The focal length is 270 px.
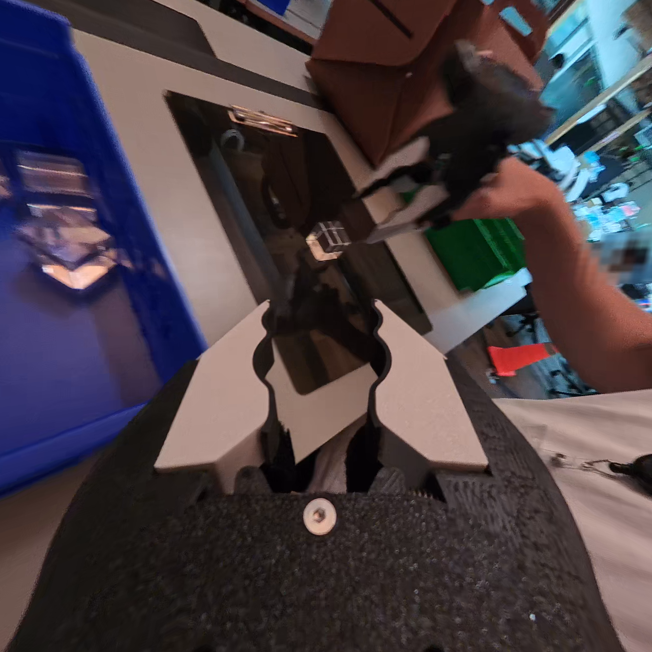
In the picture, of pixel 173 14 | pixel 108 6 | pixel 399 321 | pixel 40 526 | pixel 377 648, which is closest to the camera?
pixel 377 648

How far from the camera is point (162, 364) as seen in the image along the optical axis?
21.9cm

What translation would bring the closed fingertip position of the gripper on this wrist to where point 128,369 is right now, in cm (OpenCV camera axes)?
(-15.9, 4.9, 6.8)

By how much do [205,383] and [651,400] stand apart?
1.296 feet

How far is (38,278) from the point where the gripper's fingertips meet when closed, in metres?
0.232

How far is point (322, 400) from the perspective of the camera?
30.2cm

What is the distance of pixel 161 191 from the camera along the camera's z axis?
0.300 m

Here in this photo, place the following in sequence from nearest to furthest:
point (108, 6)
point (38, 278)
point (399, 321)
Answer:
point (399, 321), point (38, 278), point (108, 6)

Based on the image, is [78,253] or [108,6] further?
[108,6]

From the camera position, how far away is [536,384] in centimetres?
295.5

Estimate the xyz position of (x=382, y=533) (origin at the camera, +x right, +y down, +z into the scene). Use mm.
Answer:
(10, 36, 47)

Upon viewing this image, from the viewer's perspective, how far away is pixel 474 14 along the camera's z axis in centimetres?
39.5

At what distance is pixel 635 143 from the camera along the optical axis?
4174 mm

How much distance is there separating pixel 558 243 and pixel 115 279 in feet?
1.539

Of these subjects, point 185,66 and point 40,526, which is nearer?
point 40,526

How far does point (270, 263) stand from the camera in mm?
341

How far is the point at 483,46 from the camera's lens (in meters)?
0.420

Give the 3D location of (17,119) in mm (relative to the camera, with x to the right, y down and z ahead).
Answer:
(-258, -173, 229)

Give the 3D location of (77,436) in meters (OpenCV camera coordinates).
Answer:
(-0.140, 0.062, 0.154)

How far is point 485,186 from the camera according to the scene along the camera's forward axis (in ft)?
0.947

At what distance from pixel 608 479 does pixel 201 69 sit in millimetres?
696

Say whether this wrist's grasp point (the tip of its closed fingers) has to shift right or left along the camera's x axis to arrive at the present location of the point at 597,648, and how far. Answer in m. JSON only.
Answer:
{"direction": "right", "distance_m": 0.039}

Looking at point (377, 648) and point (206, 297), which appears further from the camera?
point (206, 297)

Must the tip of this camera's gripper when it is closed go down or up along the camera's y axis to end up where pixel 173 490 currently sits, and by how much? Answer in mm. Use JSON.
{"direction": "down", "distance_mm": 49}

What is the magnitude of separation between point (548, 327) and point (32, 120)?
61.3 cm

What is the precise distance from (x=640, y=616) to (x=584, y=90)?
713.1cm

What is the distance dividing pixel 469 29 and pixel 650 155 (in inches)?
245.65
